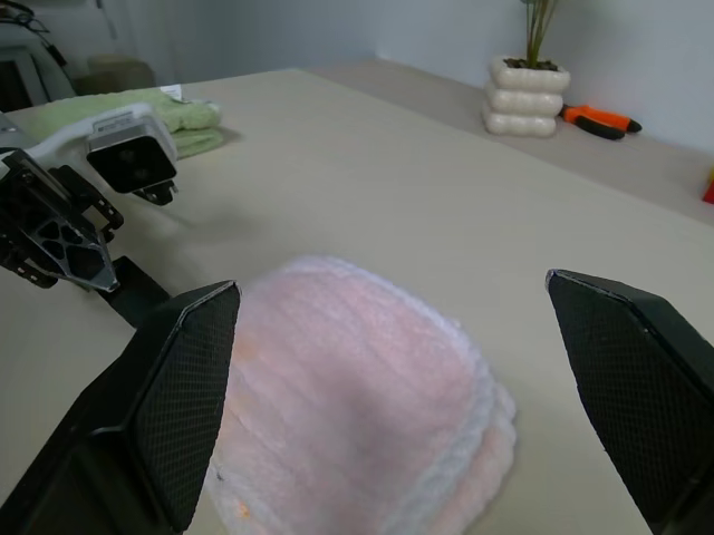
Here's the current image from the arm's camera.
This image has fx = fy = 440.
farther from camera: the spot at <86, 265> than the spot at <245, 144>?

No.

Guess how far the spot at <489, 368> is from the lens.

24.0 centimetres.

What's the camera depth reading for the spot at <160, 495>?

6.1 centimetres.

